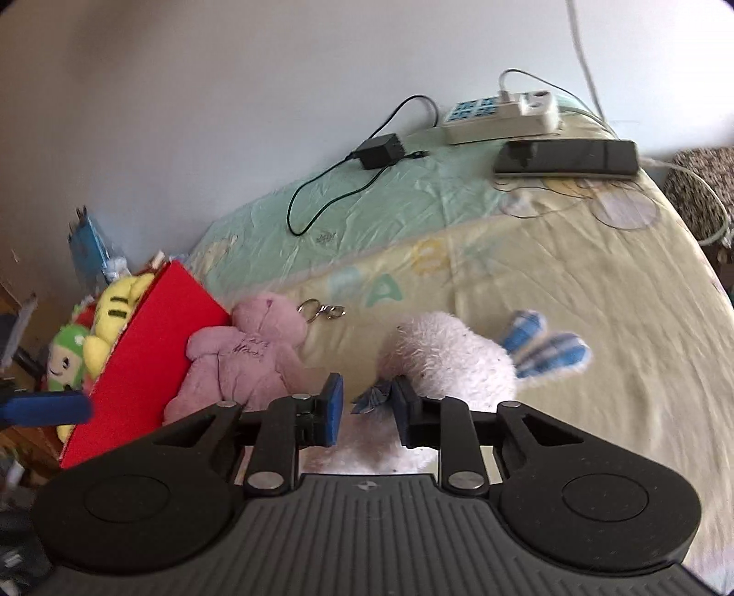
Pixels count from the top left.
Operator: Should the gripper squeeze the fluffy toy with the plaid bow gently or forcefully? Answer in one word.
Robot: Gently
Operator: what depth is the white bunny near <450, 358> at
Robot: 12.9 cm
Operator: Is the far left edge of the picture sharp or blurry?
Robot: Blurry and out of focus
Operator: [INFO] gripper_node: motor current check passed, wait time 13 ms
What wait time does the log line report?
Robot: The log line reports a wait time of 13 ms.
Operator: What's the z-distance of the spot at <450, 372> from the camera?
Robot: 12.4 cm
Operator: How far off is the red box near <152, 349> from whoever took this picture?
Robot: 22.1 cm
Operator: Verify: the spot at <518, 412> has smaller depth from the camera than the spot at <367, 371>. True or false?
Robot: True
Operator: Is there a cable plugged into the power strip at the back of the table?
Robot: Yes, a cable is plugged in
